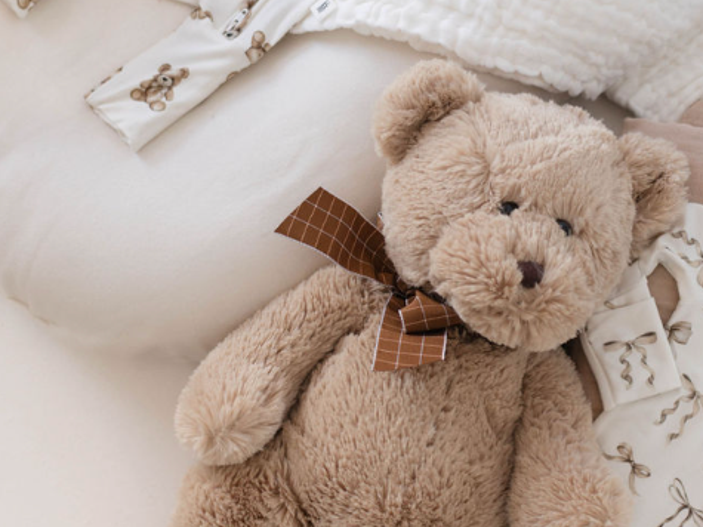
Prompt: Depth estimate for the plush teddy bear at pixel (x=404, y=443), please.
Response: 64.3 cm.

